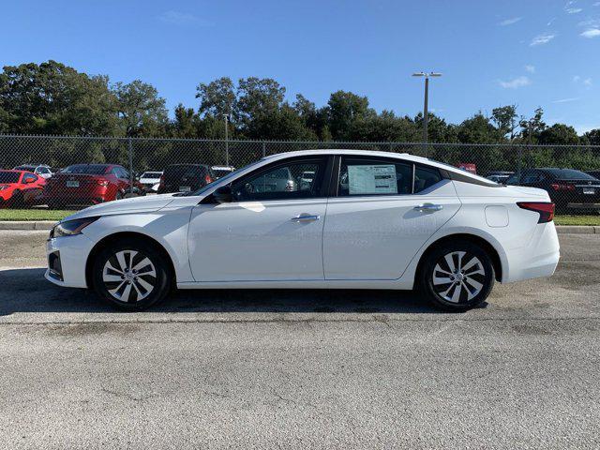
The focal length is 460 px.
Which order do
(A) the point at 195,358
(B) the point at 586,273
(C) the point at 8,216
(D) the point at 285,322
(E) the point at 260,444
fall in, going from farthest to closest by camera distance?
1. (C) the point at 8,216
2. (B) the point at 586,273
3. (D) the point at 285,322
4. (A) the point at 195,358
5. (E) the point at 260,444

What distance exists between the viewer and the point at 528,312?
4.79m

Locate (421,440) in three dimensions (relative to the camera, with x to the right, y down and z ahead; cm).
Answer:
(67, 119, 255)

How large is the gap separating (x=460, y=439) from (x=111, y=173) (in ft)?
43.1

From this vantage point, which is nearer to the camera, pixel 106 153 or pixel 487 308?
pixel 487 308

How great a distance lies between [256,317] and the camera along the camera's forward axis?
14.9ft

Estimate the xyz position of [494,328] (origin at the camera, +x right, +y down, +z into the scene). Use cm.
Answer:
(181, 97, 432)

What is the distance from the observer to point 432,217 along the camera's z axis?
4512 millimetres

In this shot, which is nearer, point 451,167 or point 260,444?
point 260,444

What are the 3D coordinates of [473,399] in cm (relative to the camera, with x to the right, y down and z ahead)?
(113, 113, 300)

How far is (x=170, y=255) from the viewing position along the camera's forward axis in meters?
4.51

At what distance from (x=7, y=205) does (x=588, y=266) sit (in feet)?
50.0

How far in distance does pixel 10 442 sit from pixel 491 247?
419 centimetres

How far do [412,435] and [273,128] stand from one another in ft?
219

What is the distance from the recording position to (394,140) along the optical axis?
55.3 metres

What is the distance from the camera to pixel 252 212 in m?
4.48

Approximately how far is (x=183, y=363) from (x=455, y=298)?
8.93 ft

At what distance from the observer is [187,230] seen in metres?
4.48

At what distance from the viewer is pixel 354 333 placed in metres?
4.15

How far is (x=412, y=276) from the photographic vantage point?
4602 mm

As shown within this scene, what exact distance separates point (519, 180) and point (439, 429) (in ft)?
44.9

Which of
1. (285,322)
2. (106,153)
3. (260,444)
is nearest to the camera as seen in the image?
(260,444)

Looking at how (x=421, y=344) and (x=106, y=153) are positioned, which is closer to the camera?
(x=421, y=344)
